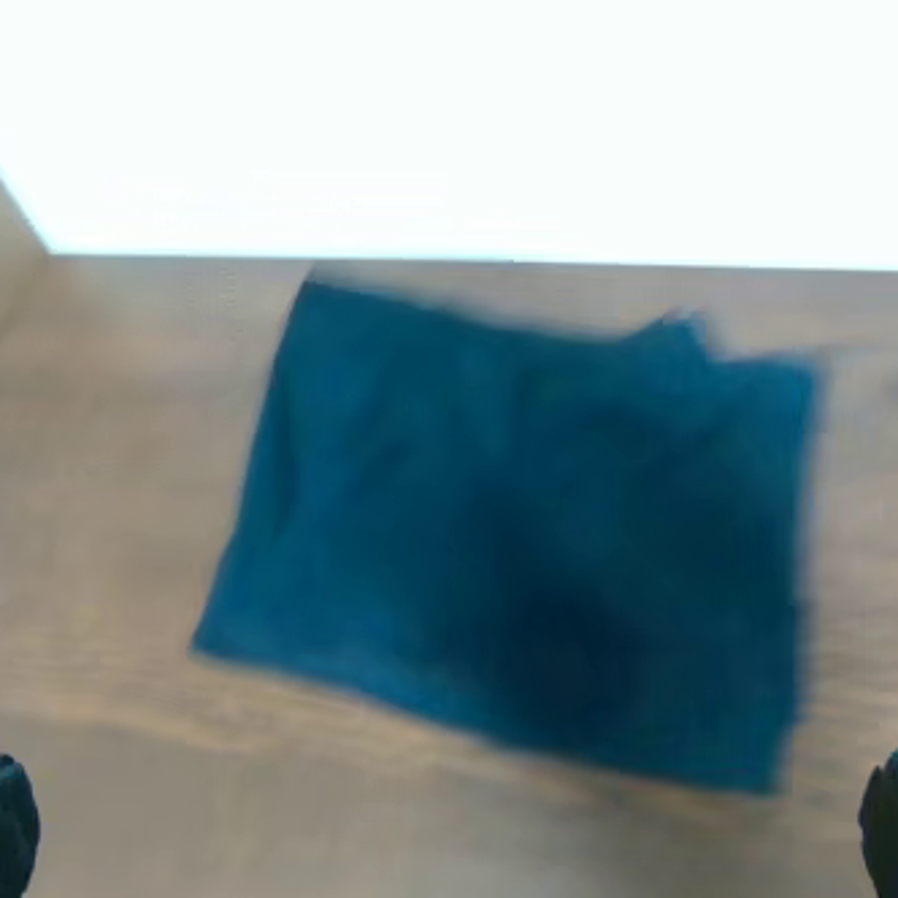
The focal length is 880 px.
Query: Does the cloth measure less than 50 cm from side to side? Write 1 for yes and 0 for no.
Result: 1
